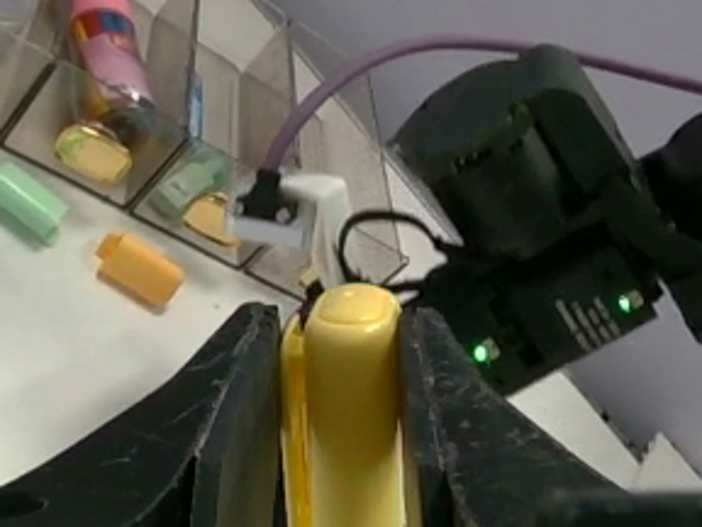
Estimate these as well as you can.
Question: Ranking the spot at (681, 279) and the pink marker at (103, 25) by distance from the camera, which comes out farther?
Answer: the pink marker at (103, 25)

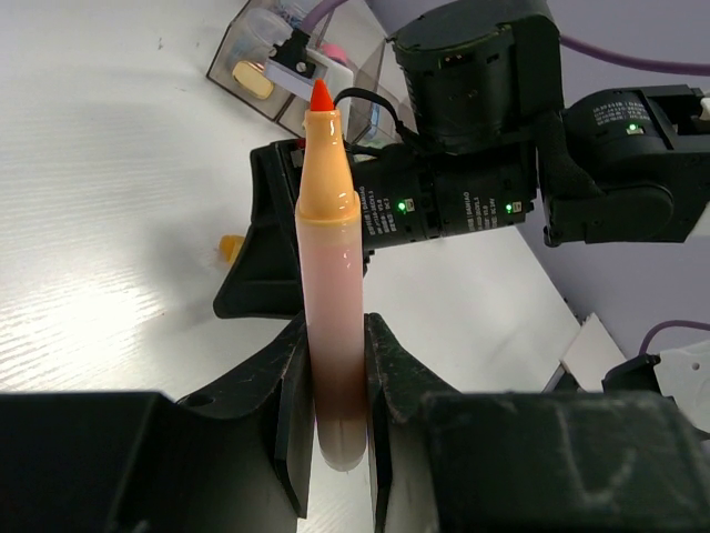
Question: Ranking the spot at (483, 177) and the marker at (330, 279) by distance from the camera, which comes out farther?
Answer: the spot at (483, 177)

